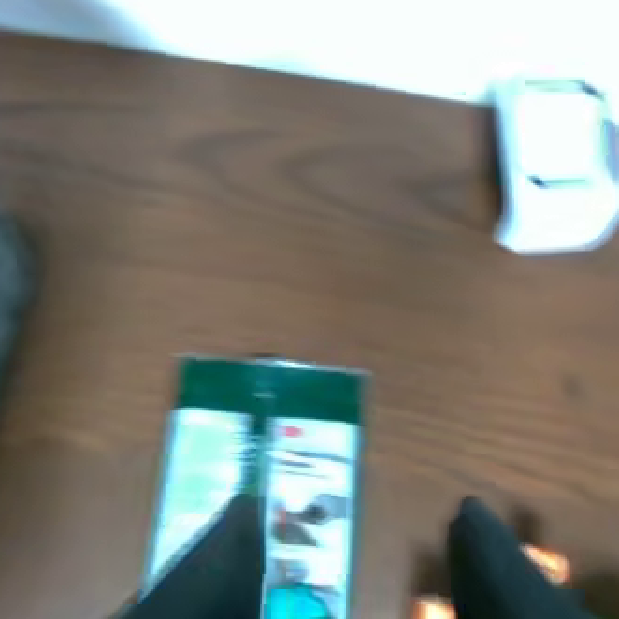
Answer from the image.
**Question:** Is the flat green package at <260, 481> inside 20 cm of the manipulator's finger tips?
**Answer:** Nope.

